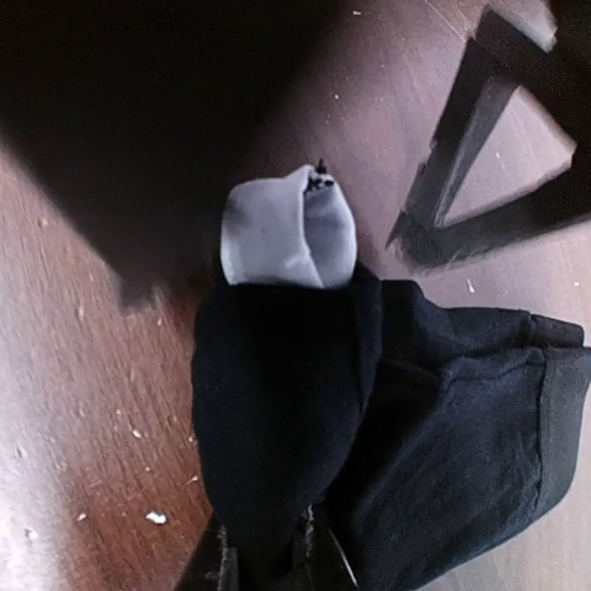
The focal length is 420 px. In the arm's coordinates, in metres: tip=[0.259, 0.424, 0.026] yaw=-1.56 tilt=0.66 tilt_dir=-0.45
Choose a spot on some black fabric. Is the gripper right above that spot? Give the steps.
Black fabric: pixel (379, 406)
Where the gripper would land: (248, 499)
Offset right in the image ≈ 0.038 m
Offset up in the image ≈ 0.025 m
Image right, in the arm's axes = (cos(yaw), sin(yaw)) = (cos(-1.56), sin(-1.56)) = (0.011, -1.000)
Image up, in the arm's axes = (-sin(yaw), cos(yaw)) = (1.000, 0.011)
Move = offset right × image right + offset up × image up = 0.038 × (0.011, -1.000) + 0.025 × (1.000, 0.011) = (0.025, -0.038) m
Target = tip + move = (0.259, 0.424) + (0.025, -0.038) = (0.284, 0.386) m
Length of the move = √(0.025² + (-0.038)²) = 0.045 m
Lined up (within 0.02 m)? 0.045 ≥ 0.02, so no
